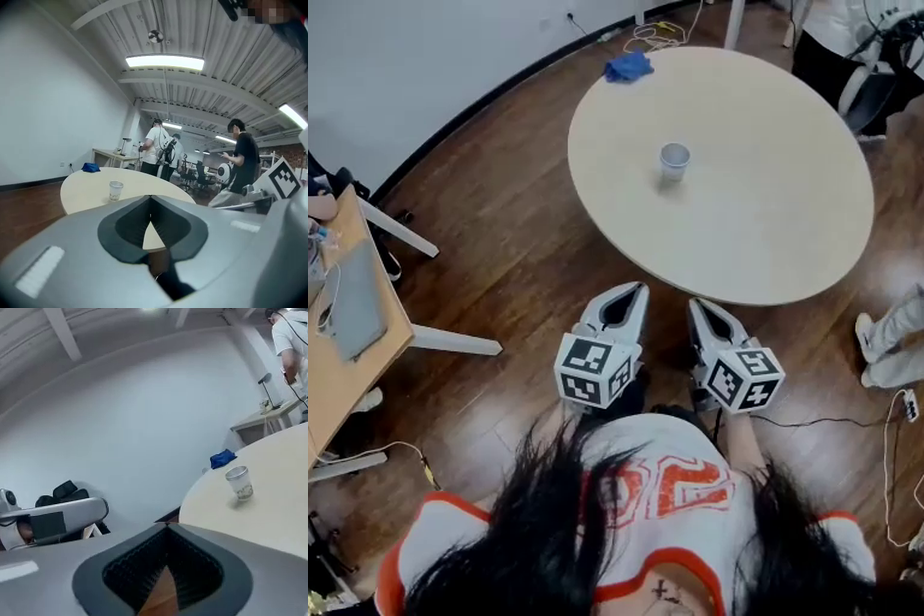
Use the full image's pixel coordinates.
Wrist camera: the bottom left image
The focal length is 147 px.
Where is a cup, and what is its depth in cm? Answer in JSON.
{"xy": [239, 484], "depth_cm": 40.3}
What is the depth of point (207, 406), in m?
2.162
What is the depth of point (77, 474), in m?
1.765
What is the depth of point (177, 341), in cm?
207.1
